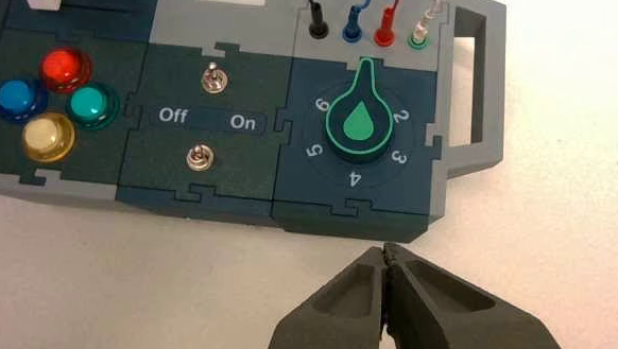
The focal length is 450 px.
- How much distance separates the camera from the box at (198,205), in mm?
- Around 294 mm.
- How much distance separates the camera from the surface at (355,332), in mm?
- Around 80 mm.
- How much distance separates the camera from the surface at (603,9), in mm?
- Around 391 mm.
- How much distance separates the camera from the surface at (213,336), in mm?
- Around 360 mm.
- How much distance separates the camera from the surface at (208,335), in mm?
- Around 360 mm.
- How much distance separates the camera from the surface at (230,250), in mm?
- Around 373 mm.
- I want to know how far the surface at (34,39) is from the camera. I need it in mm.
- Around 326 mm.
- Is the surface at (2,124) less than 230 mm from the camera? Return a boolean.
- False
